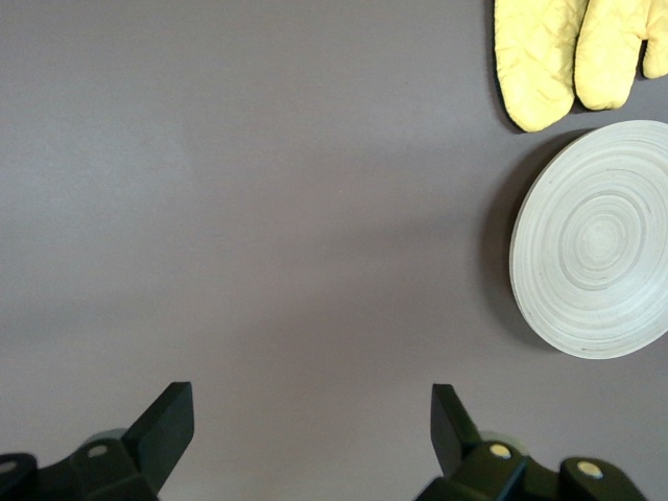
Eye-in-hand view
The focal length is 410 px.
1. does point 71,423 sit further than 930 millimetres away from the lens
No
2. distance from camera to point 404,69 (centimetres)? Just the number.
44.3
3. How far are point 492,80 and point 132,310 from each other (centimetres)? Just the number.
48.3
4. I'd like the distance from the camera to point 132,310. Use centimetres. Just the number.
44.3
